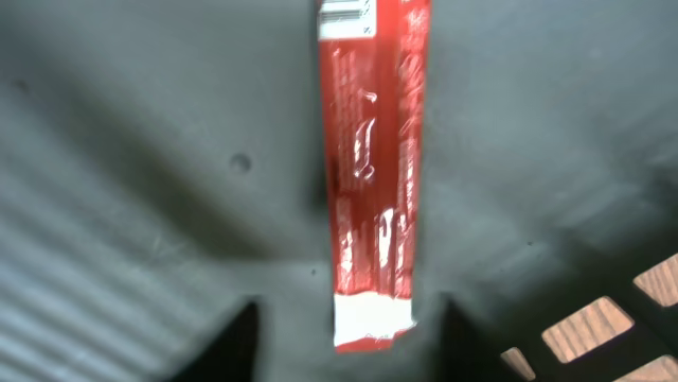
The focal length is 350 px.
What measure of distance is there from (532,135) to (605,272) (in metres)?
0.072

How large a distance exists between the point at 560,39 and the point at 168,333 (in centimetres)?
17.0

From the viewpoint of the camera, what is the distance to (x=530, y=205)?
12.2 cm

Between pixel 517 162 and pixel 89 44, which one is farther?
pixel 517 162

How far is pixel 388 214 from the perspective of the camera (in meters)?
0.112

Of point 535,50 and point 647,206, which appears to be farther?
point 647,206

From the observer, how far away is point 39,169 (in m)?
0.103

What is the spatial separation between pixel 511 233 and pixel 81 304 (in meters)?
0.161

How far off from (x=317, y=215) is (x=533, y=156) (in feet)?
0.246

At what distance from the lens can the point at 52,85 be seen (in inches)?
3.67

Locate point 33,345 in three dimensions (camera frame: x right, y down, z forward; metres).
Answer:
(-0.119, 0.060, 0.133)

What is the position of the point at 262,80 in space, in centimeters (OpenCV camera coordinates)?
(-2.2, -3.2, 9.7)

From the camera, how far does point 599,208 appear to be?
0.408 feet

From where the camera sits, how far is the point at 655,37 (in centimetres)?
10.0

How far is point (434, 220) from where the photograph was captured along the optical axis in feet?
0.400

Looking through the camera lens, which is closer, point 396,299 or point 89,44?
point 89,44

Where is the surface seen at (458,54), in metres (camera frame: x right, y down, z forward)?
(0.034, -0.039, 0.098)

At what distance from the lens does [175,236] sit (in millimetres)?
117

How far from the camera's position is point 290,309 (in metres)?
0.134

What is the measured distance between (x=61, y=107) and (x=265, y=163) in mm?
58

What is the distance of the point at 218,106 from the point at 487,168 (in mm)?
87
